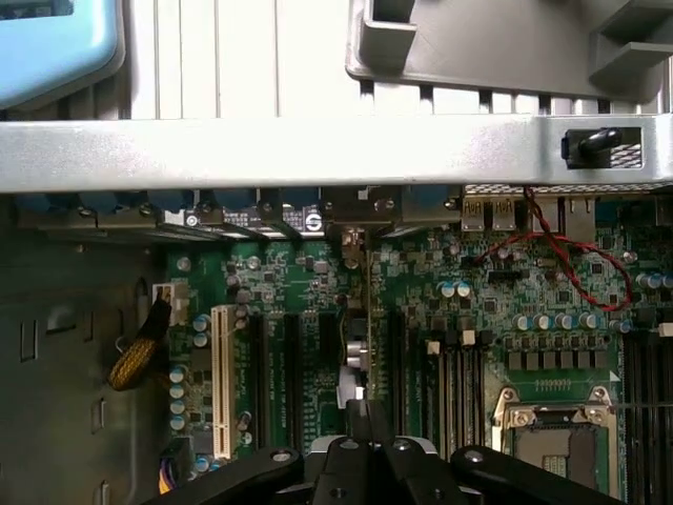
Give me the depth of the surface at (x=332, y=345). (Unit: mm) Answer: about 246 millimeters
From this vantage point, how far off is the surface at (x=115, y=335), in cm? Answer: about 20.2 centimeters
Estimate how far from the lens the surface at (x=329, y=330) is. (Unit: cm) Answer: about 24.5 centimeters
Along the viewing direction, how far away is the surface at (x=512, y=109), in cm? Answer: about 27.0 centimeters
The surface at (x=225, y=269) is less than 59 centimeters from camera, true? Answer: yes
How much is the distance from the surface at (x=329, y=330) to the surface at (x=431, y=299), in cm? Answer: about 6.4 centimeters
